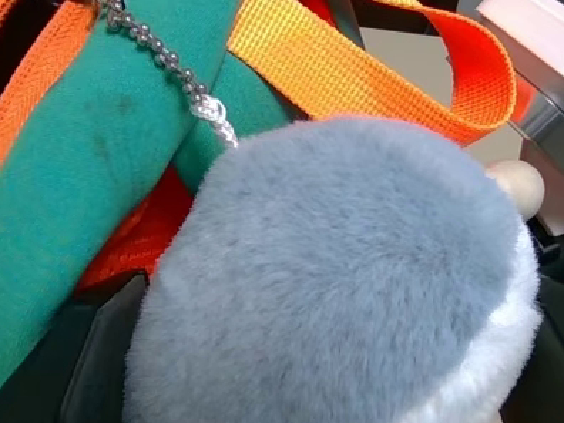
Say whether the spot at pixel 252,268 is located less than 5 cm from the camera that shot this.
No

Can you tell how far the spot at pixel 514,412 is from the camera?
9.3 cm

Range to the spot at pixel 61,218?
9.0 cm

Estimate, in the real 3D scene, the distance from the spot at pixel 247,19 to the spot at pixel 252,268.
5.7 cm

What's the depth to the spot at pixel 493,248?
8.9 cm

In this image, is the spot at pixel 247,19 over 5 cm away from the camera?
Yes

